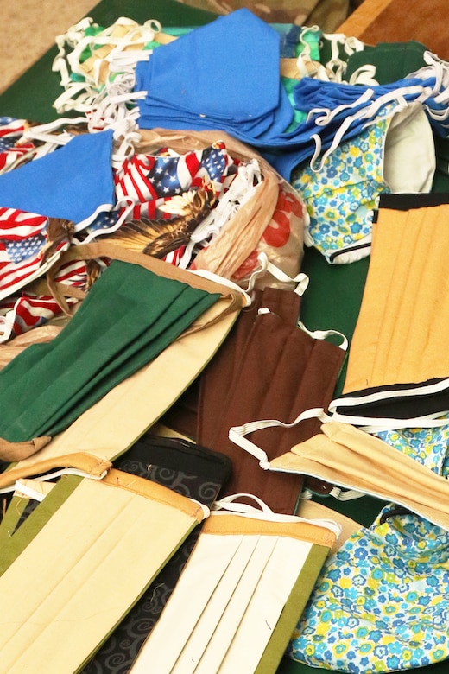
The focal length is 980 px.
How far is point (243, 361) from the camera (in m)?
0.816
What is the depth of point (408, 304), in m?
0.803
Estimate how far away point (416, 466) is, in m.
0.723
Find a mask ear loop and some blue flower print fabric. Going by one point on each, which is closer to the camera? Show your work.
Mask ear loop: pixel (268, 423), depth ≈ 76.9 cm
Blue flower print fabric: pixel (345, 195), depth ≈ 90.4 cm
Comparison: 76.9 < 90.4
Closer to the camera: mask ear loop
